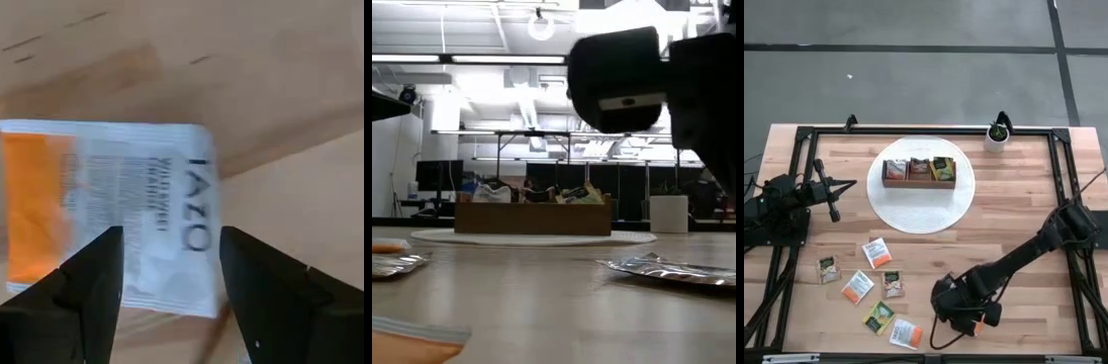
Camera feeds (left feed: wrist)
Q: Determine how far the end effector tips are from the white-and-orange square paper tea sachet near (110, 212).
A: 2.9 cm
